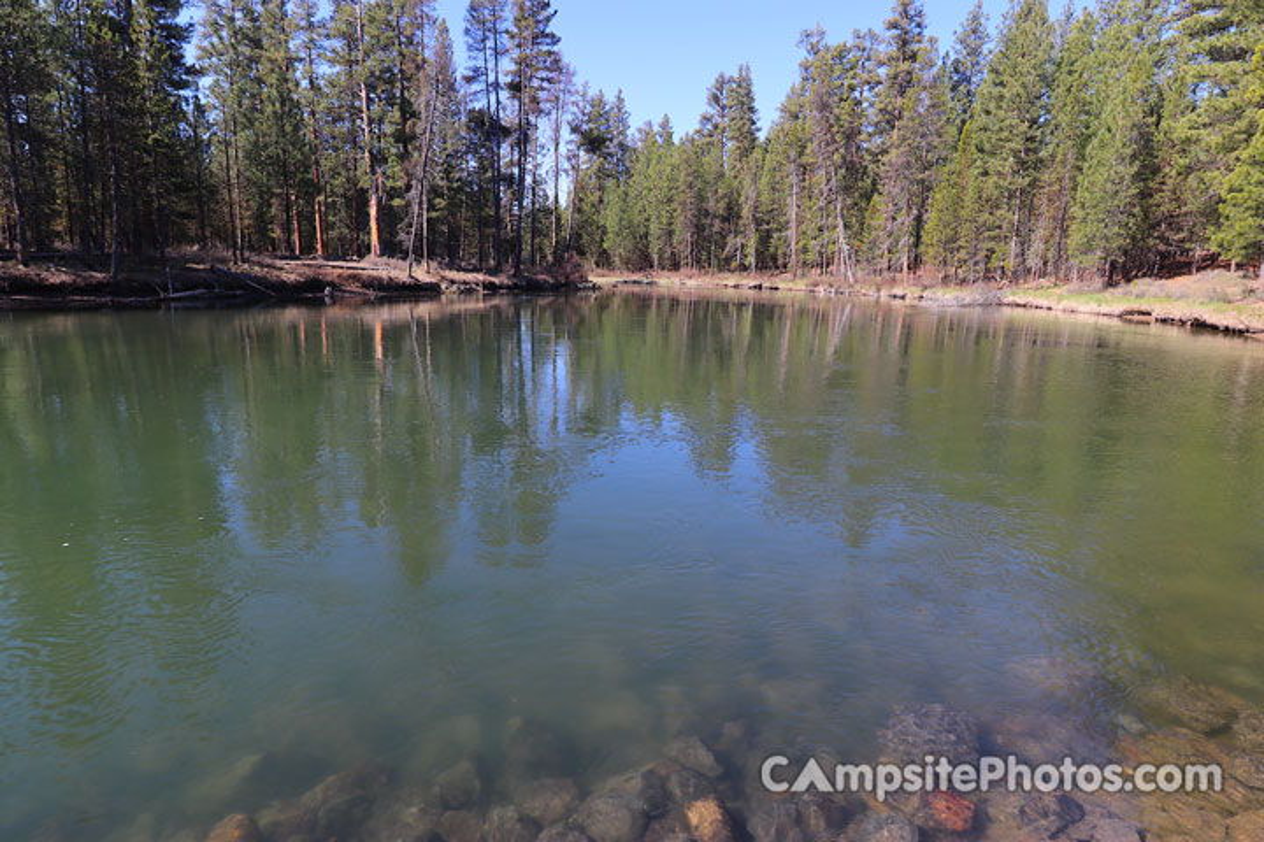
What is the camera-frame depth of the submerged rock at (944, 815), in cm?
405.5
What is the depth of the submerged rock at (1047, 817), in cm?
403.5
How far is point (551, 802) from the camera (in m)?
4.09
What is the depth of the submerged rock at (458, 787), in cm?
416.8
